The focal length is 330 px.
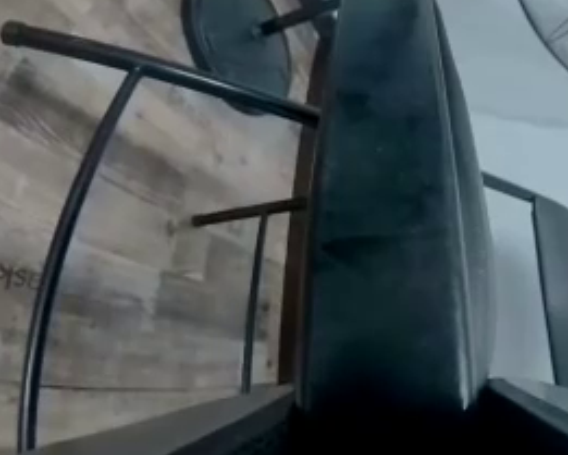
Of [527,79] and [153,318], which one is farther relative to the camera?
[527,79]

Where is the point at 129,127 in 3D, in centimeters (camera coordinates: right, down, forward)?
(-27.5, -16.9, 58.1)

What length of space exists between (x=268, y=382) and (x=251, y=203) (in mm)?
431

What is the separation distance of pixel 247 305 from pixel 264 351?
0.124 metres

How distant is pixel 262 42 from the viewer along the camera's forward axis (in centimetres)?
86.0

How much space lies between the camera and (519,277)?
0.576 meters

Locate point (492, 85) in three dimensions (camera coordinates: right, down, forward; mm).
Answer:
(578, -424, 775)

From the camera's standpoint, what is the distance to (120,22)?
0.559 metres

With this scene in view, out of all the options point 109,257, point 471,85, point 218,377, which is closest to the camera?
point 109,257

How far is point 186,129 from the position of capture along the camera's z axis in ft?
2.248

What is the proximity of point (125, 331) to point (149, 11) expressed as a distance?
0.580 meters

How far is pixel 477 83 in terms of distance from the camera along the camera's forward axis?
803 mm

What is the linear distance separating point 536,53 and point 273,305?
107.5 centimetres

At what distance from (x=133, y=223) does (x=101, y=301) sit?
0.450 feet

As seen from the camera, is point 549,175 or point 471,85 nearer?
point 549,175

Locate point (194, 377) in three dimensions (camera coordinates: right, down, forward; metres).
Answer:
(-0.178, 0.277, 0.618)

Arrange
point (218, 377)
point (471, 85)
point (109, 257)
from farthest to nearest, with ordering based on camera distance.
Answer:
point (471, 85), point (218, 377), point (109, 257)

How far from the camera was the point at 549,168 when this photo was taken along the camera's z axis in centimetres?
61.3

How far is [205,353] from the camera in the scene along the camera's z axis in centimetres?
65.1

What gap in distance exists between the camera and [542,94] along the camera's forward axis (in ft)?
2.235

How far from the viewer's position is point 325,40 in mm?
1221

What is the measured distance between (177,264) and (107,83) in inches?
13.15
